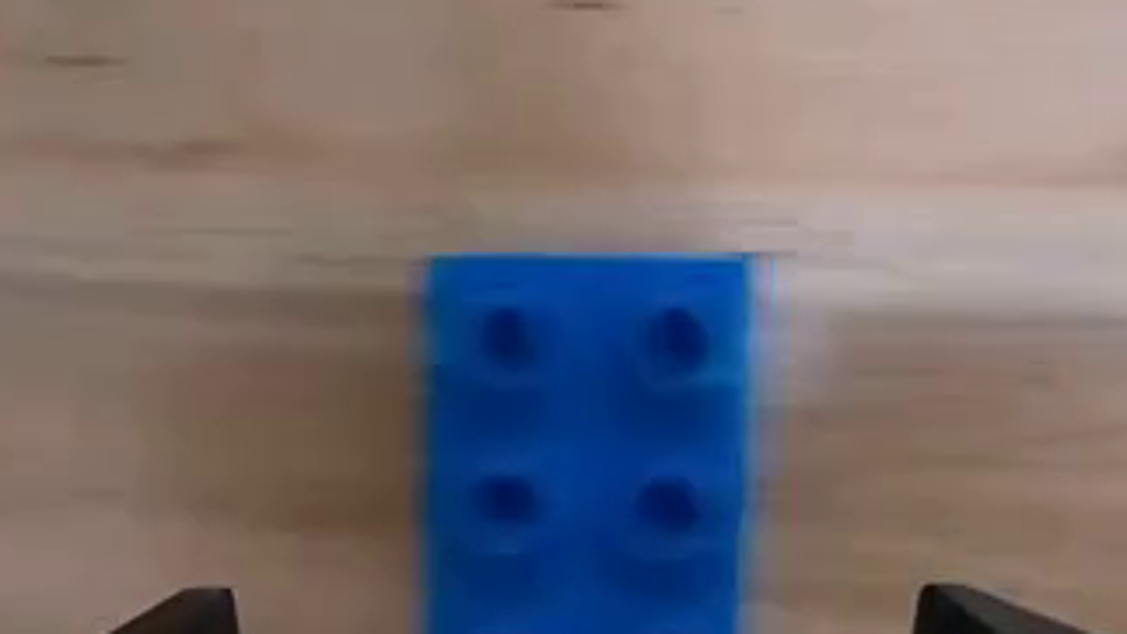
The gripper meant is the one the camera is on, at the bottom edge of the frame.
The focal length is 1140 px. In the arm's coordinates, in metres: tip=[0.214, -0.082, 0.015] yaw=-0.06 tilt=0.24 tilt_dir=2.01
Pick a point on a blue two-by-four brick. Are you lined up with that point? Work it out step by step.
Blue two-by-four brick: pixel (593, 607)
Going straight down, the gripper lands at: (594, 611)
Error right in the image ≈ 0.000 m
Error up in the image ≈ 0.001 m
Image right, in the arm's axes = (cos(yaw), sin(yaw)) = (cos(-0.06), sin(-0.06)) = (0.998, -0.060)
Image up, in the arm's axes = (-sin(yaw), cos(yaw)) = (0.060, 0.998)
Move = error right · image right + error up · image up = 0.000 · (0.998, -0.060) + 0.001 · (0.060, 0.998) = (0.000, 0.001) m
Target = tip + move = (0.214, -0.082) + (0.000, 0.001) = (0.214, -0.081) m
Distance to move = √(0.000² + 0.001²) = 0.001 m
Lined up (within 0.02 m)? 0.001 < 0.02, so yes
